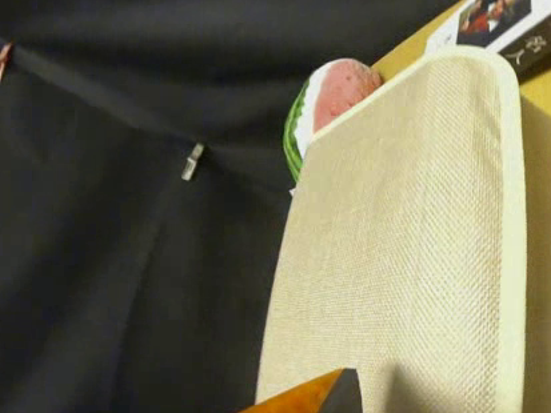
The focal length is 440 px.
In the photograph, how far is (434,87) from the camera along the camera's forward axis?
23.1cm

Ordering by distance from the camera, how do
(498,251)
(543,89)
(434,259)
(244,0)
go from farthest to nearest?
(244,0)
(543,89)
(434,259)
(498,251)

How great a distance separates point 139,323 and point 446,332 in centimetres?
107.6

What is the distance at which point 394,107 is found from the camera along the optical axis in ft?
0.880

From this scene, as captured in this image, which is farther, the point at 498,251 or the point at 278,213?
the point at 278,213

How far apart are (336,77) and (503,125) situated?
21.51 inches

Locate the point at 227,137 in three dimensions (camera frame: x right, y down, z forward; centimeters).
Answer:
(-14.7, -21.7, 125.0)

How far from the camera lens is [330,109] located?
66.6 cm

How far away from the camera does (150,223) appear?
1.187 meters

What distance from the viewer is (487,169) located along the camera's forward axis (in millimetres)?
178

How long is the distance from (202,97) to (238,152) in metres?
0.214

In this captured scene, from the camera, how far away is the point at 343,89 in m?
0.686

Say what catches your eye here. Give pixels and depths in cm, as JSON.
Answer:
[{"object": "beige woven-fabric lid", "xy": [406, 261], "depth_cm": 19.7}, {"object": "smaller white booklet", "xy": [510, 19], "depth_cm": 35.5}]

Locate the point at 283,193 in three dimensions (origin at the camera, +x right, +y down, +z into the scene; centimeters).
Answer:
(2.3, -4.2, 131.3)

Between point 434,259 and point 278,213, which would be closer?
point 434,259

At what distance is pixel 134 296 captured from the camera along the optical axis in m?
1.114

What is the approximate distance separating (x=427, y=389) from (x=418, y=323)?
0.034 metres

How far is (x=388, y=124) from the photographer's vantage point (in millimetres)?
266
